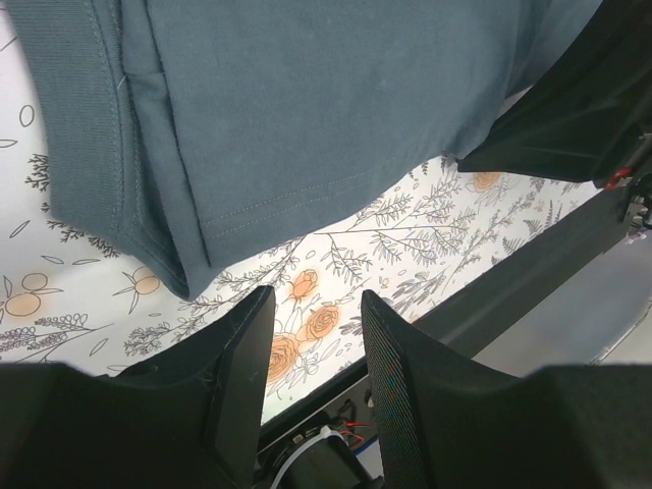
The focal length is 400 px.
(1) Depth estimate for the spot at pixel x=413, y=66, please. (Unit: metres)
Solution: 0.19 meters.
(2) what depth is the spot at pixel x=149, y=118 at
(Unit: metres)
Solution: 0.15 meters.
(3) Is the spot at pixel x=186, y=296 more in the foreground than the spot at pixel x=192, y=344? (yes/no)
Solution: No.
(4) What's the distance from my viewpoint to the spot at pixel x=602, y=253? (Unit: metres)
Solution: 0.55 meters.
